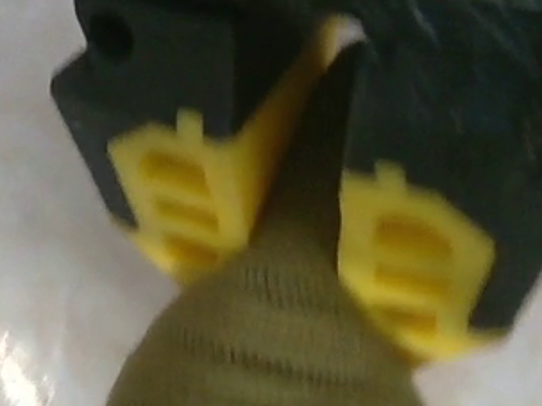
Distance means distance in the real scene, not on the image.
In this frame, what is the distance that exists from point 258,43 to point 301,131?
3.0 centimetres

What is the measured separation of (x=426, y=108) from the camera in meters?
0.069

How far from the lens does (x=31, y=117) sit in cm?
16.0

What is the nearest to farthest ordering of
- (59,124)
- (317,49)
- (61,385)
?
1. (317,49)
2. (61,385)
3. (59,124)

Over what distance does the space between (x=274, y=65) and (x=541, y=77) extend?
0.034 m

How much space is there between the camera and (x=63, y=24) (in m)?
0.172

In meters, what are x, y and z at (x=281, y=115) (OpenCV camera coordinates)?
(0.001, -0.012, 0.099)

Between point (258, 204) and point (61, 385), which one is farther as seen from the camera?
point (61, 385)

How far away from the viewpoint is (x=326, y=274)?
10.4cm

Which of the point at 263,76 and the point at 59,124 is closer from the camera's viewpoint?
the point at 263,76

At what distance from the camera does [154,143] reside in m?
0.091

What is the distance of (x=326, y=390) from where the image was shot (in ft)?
0.330

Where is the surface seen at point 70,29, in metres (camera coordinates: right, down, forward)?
(-0.050, -0.043, 0.172)

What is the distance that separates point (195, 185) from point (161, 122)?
0.044 ft

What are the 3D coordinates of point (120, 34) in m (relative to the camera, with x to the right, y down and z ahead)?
(-0.018, -0.020, 0.083)

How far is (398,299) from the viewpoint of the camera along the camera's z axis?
10.2 cm

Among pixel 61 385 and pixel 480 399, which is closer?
pixel 61 385

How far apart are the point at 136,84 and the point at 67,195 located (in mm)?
79

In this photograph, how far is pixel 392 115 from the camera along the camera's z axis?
0.071m

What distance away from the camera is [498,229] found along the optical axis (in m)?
0.080

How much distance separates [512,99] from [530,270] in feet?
0.089

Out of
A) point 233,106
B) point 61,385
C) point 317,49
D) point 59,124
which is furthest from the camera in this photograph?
point 59,124
